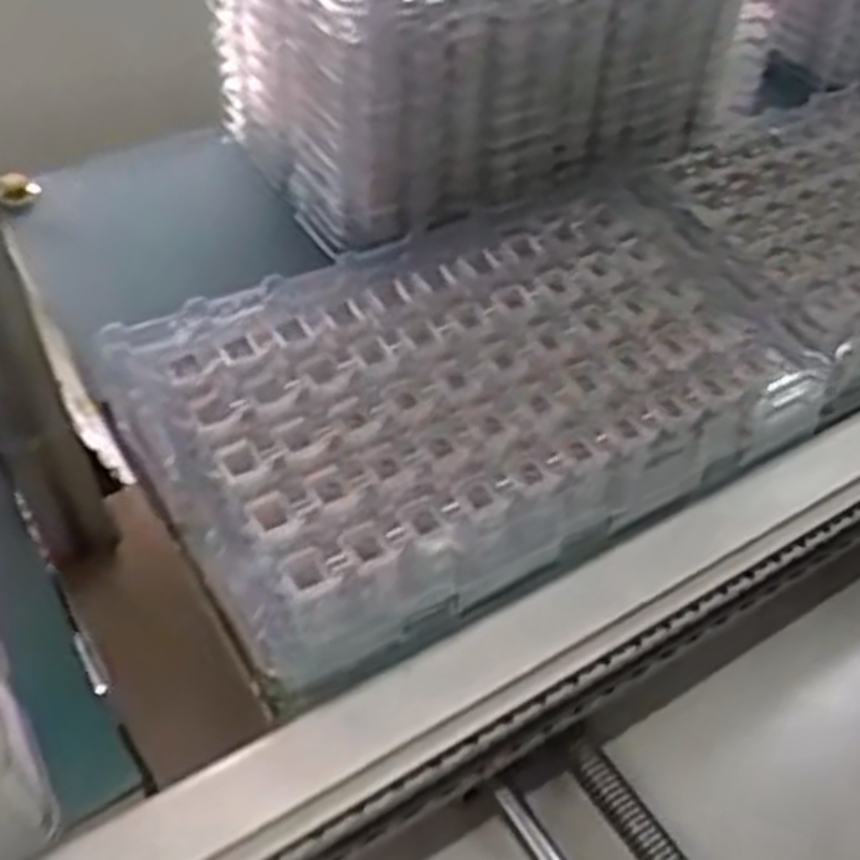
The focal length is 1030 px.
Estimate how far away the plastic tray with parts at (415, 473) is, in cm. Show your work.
Edge pixels: (178, 538), (702, 255)
True span ≈ 32.1 cm
Span in pixels = √((702 - 178)² + (538 - 255)²) = 596 px
Distance from the camera = focal length × true span / span in pixels = 1030 × 32.1 / 596 = 55.5 cm
